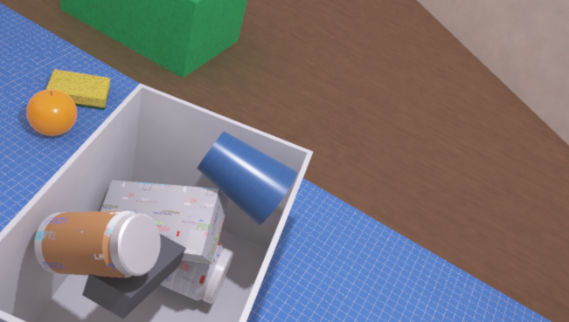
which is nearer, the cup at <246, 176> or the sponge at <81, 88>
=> The cup sits closer.
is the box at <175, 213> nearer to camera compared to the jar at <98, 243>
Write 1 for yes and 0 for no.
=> 0
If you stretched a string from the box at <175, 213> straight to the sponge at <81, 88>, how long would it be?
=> They're about 43.8 cm apart.
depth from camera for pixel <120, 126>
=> 73.9 cm.
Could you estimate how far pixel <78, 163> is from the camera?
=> Approximately 64.8 cm.
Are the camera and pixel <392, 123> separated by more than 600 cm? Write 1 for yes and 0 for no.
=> 0
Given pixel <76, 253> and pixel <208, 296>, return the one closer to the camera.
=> Pixel <76, 253> is closer to the camera.
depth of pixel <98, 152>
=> The depth is 69.7 cm.
